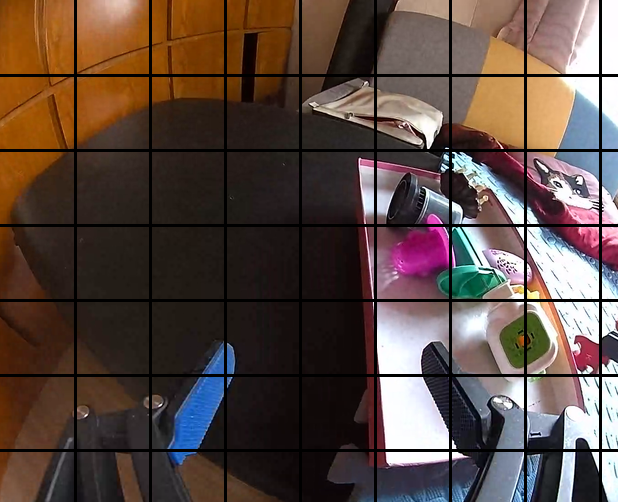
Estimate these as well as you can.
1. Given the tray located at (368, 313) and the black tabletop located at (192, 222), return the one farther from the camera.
Between the black tabletop located at (192, 222) and the tray located at (368, 313), the one that lies farther from the camera is the black tabletop.
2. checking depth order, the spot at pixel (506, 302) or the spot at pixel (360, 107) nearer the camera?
Of the spot at pixel (506, 302) and the spot at pixel (360, 107), the lower depth value goes to the spot at pixel (506, 302).
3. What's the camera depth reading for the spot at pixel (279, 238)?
Relative to the camera, the spot at pixel (279, 238) sits at a depth of 286 mm.
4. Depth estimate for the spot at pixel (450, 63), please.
The z-distance from the camera to the spot at pixel (450, 63) is 745 mm.
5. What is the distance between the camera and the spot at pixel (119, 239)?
From the look of it, the spot at pixel (119, 239) is 272 mm from the camera.
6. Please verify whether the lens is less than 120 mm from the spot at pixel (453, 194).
No
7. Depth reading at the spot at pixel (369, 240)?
In camera coordinates, the spot at pixel (369, 240) has a depth of 260 mm.
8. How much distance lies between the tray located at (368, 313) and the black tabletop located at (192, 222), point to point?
The tray located at (368, 313) and the black tabletop located at (192, 222) sit about 219 mm from each other.
